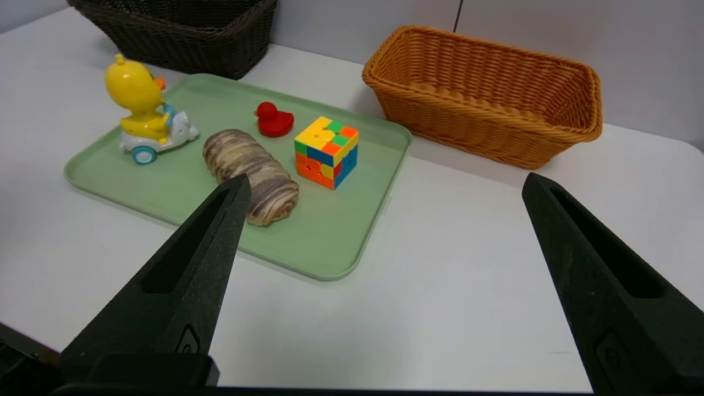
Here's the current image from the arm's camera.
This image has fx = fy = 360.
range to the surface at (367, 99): 571 mm
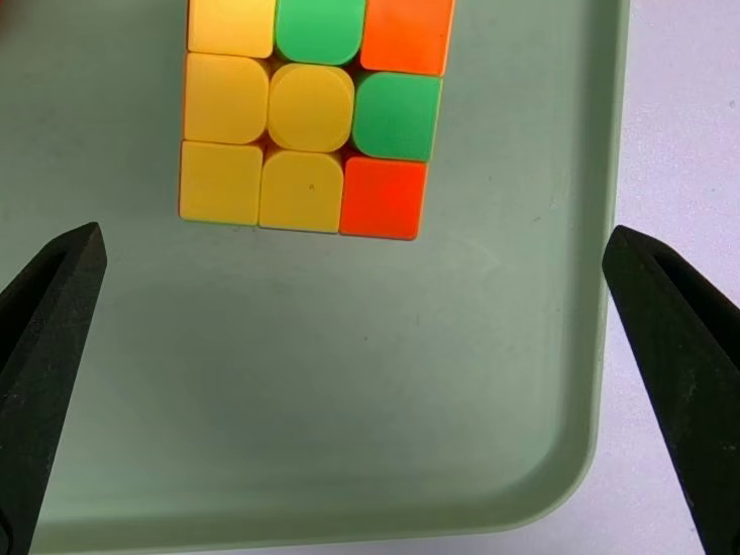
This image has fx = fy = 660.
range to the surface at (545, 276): 218 mm
